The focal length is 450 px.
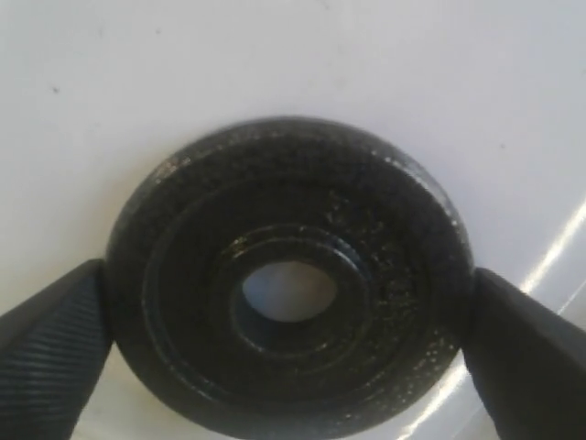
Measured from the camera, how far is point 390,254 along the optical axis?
0.327 feet

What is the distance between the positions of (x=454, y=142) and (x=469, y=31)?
25mm

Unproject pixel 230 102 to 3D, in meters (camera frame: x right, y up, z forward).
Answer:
(-0.014, 0.023, 0.106)

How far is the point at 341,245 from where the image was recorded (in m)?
0.099

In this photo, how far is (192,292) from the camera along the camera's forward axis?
0.335ft

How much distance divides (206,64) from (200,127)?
0.048 feet

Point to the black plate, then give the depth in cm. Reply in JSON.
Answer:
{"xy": [385, 238], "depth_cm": 9.9}

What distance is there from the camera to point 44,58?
4.05 inches

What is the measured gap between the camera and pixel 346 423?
0.359 ft

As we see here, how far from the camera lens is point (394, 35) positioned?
0.103m

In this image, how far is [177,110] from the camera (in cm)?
10.7

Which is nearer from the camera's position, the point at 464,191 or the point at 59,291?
the point at 59,291

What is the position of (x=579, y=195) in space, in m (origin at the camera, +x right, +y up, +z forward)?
(0.072, 0.001, 0.114)

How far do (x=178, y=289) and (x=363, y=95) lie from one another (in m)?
0.062

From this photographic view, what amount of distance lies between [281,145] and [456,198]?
49 millimetres

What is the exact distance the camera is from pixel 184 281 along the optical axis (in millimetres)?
101
